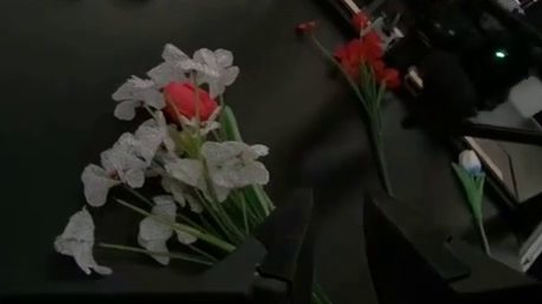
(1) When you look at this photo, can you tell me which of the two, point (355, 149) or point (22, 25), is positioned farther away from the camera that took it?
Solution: Point (355, 149)
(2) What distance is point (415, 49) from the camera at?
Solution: Approximately 60.9 centimetres
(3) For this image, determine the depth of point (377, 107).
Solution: Approximately 53.3 centimetres
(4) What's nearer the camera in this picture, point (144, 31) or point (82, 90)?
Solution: Point (82, 90)
